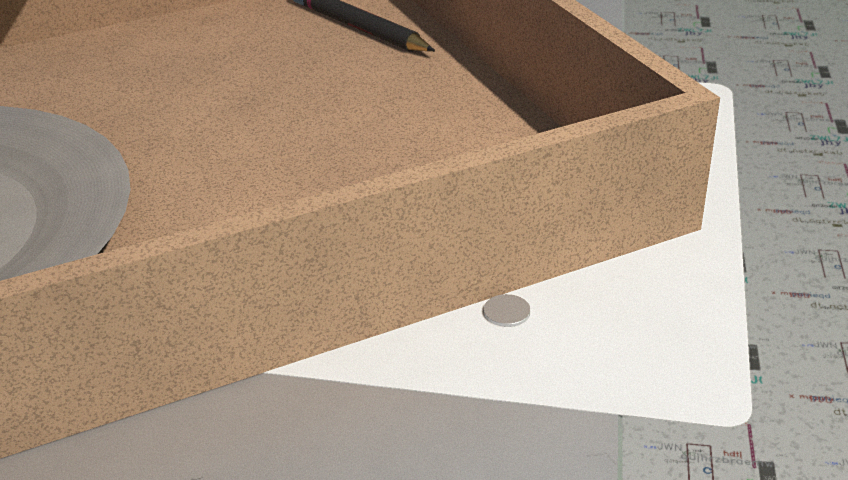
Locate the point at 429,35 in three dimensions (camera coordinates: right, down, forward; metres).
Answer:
(0.004, -0.138, 0.730)

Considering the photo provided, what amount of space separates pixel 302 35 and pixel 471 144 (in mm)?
186

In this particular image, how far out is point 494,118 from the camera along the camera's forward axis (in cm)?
63.6

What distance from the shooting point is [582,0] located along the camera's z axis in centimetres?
77.8

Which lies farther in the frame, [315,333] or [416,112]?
[416,112]

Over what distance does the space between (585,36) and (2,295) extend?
0.325 m

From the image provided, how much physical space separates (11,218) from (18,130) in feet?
0.261

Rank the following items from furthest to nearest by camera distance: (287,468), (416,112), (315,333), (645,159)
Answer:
(416,112), (645,159), (315,333), (287,468)

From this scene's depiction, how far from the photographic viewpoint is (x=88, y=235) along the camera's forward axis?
0.528 metres

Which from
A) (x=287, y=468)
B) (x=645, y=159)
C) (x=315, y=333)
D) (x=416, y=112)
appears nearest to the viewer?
(x=287, y=468)

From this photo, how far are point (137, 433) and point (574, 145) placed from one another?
22.3cm

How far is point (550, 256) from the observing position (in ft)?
1.664

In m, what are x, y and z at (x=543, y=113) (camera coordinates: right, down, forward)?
(0.071, -0.075, 0.639)

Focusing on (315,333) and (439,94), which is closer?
(315,333)

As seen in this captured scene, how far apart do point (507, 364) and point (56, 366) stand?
185 millimetres

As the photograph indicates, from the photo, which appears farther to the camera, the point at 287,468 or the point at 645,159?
the point at 645,159

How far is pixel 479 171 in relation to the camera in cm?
46.1

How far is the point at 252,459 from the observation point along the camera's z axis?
0.428m

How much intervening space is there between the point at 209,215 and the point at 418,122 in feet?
0.466

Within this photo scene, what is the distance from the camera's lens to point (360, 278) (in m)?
0.464

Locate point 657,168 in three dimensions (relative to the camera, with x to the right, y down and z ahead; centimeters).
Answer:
(11.0, -3.4, 50.7)

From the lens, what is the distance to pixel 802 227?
181.2 cm

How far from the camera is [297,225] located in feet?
1.426
